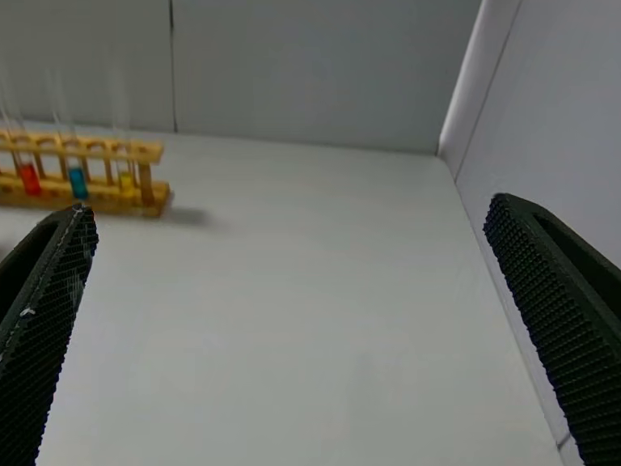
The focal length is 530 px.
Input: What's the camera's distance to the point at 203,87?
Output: 75.2 cm
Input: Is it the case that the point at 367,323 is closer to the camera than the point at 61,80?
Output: yes
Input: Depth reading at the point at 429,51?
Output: 73.0 cm
